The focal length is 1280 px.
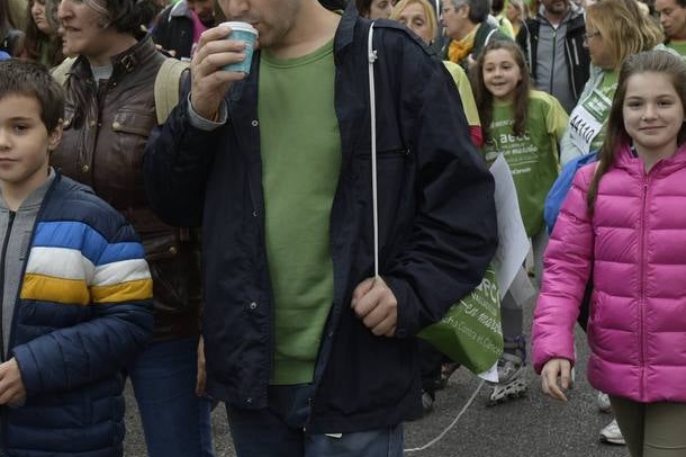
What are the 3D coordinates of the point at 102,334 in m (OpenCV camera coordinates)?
(-0.59, 0.26, 3.10)

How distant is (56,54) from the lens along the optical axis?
21.0ft

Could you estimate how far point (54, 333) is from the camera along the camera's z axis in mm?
3072

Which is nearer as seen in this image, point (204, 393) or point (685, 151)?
point (204, 393)

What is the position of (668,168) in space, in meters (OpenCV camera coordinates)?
(0.97, -0.18, 3.87)

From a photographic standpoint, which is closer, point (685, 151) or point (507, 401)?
point (685, 151)

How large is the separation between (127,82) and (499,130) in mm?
3222

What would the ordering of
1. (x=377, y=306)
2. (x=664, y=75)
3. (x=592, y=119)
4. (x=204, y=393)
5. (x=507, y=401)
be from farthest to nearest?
(x=507, y=401)
(x=592, y=119)
(x=664, y=75)
(x=204, y=393)
(x=377, y=306)

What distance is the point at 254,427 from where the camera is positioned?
9.73ft

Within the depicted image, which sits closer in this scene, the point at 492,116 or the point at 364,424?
the point at 364,424

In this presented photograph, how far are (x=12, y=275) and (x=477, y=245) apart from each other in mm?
1157

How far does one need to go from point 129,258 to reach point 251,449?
577 millimetres

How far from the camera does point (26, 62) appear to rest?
10.9ft

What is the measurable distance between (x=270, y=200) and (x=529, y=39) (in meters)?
5.76

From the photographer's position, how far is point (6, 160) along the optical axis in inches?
124

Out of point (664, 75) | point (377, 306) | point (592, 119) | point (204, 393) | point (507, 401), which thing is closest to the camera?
point (377, 306)

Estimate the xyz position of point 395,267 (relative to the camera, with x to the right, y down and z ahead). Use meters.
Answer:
(0.11, 0.08, 2.82)

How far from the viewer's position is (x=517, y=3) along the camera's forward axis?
18506mm

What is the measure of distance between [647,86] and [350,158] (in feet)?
4.57

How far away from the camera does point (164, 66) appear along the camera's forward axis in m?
3.53

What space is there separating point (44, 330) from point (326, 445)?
788 mm

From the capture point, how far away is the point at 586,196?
396 cm

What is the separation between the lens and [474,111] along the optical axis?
614cm
